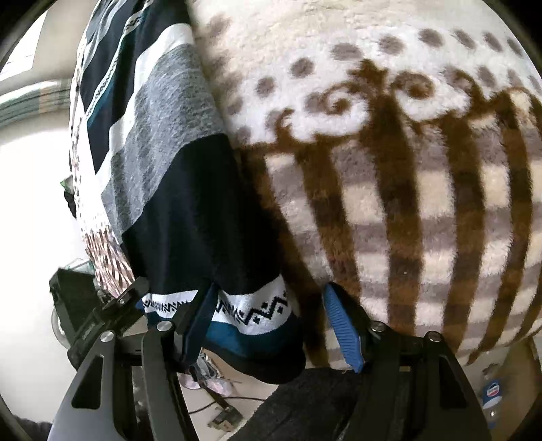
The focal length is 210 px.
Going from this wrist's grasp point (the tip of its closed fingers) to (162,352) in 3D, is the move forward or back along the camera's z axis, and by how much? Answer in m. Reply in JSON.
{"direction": "back", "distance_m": 0.069}

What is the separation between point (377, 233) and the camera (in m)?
0.10

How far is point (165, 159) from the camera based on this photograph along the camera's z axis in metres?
0.13

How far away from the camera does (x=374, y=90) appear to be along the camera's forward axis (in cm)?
7.5

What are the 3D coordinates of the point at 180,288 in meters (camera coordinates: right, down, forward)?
(-0.076, 0.050, 0.161)

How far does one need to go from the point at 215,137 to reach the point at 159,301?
0.539ft

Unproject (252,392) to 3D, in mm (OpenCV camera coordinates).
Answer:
(-147, 1353, 1363)

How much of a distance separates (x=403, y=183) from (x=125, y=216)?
0.814ft

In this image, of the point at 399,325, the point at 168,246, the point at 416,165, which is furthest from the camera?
the point at 168,246

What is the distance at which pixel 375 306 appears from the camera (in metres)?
0.11

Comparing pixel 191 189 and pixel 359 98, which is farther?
pixel 191 189

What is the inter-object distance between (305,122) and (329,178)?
0.03m

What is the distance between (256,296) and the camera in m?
0.12

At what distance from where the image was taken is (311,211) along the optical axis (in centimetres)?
11.6

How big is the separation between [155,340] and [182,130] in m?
0.12

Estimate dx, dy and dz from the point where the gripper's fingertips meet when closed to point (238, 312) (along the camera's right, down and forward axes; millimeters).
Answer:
(-21, 16, -3)

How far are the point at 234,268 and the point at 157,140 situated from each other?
10.9 cm

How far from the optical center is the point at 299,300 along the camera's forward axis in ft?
0.47

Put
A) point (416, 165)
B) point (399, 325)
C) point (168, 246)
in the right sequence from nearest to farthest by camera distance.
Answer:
point (416, 165)
point (399, 325)
point (168, 246)

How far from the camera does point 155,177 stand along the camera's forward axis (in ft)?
0.47

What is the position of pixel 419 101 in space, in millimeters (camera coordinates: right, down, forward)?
(71, -61, 66)

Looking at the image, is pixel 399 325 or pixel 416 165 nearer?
pixel 416 165

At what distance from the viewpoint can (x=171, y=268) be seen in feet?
0.52

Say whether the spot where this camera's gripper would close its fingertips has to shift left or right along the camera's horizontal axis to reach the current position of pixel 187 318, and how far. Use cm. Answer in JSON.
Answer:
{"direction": "left", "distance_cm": 3.9}

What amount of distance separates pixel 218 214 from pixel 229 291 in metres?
0.05

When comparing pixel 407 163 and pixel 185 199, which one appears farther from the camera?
pixel 185 199

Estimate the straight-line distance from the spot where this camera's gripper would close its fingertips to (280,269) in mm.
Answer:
16
